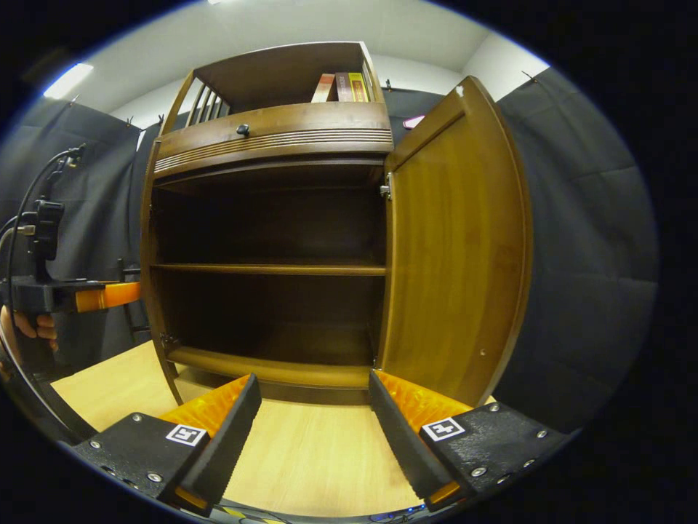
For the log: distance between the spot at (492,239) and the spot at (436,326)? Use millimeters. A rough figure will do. 125mm
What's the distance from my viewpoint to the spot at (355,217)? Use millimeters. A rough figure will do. 764mm
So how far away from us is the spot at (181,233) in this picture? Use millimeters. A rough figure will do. 542mm
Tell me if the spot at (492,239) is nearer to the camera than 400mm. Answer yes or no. Yes
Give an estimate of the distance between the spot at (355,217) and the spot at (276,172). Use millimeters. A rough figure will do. 373mm
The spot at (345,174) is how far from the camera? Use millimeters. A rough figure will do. 478mm
